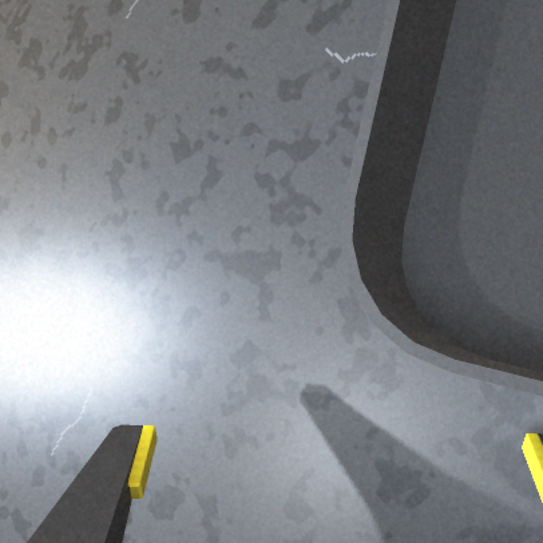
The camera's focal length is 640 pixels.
1. Do we move right or left to line up with the spot at pixel column 106, row 356?
left
2. Is the spot at pixel column 520, row 403 right of the gripper or left of it?
right
3. Along the approach vector, what's the offset from the TCP to the spot at pixel column 106, row 356 in millimeters?
56
4. Is the spot at pixel column 285, row 367 right of the gripper or left of it?
left
